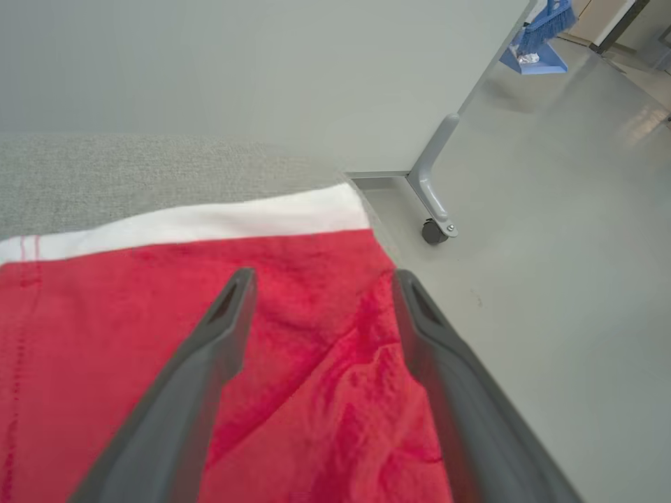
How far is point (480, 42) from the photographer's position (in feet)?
2.072

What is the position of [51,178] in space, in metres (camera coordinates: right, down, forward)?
(-0.172, -0.044, 0.192)

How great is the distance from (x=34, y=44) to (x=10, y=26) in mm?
28

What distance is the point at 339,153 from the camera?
71.4cm

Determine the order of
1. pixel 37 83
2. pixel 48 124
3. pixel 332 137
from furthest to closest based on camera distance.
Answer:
1. pixel 332 137
2. pixel 48 124
3. pixel 37 83

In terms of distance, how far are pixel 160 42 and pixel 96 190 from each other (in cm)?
33.6

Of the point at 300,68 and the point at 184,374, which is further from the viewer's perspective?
the point at 300,68

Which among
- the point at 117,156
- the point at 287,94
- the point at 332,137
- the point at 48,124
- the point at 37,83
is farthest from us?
the point at 332,137

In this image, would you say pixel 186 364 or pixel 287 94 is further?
pixel 287 94

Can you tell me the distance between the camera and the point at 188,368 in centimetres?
7.1

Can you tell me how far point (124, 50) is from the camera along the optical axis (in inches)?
16.26

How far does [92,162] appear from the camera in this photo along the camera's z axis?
211 millimetres

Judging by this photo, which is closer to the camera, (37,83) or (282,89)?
(37,83)

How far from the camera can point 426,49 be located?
1.968 ft

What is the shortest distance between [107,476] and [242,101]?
1.877 ft

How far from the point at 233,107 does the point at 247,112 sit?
25 mm

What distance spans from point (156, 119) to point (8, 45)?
0.188m

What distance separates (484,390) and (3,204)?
0.789 ft

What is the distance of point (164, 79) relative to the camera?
461mm

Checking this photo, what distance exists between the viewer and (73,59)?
39.6 centimetres

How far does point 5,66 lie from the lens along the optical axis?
369 mm

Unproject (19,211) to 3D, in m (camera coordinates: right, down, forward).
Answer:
(-0.172, -0.022, 0.171)

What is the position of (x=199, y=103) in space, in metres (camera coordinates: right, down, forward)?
(-0.209, -0.227, 0.511)
